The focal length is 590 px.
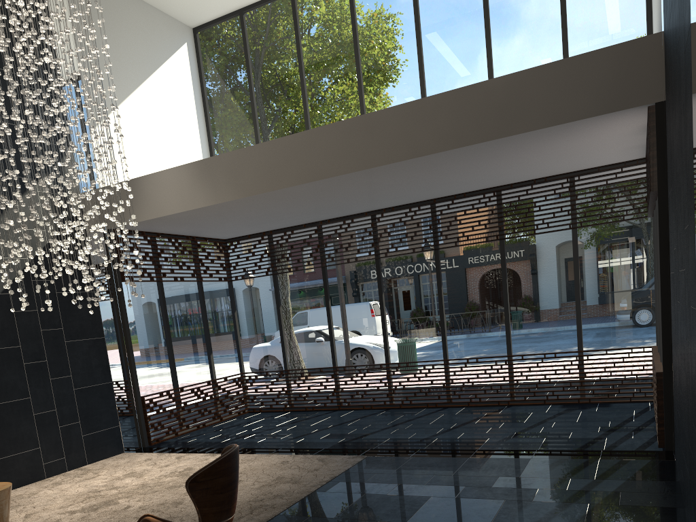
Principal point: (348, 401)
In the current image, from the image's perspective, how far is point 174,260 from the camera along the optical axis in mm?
8371

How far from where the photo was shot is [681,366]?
11.7ft

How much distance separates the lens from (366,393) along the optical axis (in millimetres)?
8729

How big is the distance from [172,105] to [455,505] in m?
7.34

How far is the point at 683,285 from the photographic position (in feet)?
10.4

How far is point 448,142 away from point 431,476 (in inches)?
119

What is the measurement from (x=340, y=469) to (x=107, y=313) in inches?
151

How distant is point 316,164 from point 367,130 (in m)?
0.62

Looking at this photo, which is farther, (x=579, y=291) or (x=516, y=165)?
(x=579, y=291)

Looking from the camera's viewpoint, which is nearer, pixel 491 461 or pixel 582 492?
pixel 582 492

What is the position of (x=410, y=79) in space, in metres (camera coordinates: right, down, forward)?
(0.81, -4.19, 7.62)

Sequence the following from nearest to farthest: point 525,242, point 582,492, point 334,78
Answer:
1. point 582,492
2. point 525,242
3. point 334,78

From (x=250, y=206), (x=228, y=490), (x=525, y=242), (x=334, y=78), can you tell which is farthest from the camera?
(x=334, y=78)

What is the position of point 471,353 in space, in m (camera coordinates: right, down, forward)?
(1.67, -0.65, 7.93)

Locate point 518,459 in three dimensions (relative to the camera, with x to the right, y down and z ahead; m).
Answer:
(1.53, 0.51, 5.23)

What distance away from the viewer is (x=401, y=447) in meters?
6.14

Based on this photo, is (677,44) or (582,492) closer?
(677,44)

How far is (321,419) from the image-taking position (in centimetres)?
836

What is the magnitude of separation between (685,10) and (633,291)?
4865 mm

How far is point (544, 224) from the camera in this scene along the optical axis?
23.7ft

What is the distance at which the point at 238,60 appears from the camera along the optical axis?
341 inches

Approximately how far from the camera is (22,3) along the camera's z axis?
4.83m

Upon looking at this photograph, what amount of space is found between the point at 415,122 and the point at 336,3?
12.4ft
